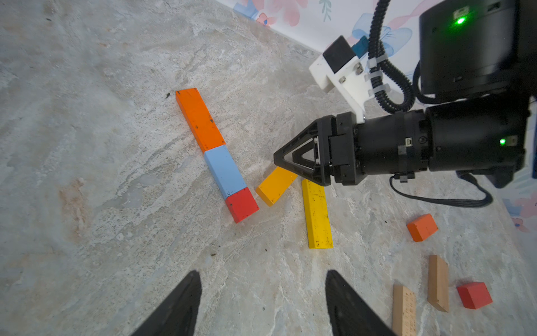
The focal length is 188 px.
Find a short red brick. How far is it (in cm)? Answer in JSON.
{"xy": [241, 203], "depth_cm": 22.2}
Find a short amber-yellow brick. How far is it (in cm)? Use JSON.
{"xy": [275, 186], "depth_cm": 24.8}
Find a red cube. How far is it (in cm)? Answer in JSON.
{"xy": [473, 294], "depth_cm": 31.6}
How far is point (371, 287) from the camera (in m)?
0.263
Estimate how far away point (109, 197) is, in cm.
18.8
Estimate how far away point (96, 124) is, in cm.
20.8
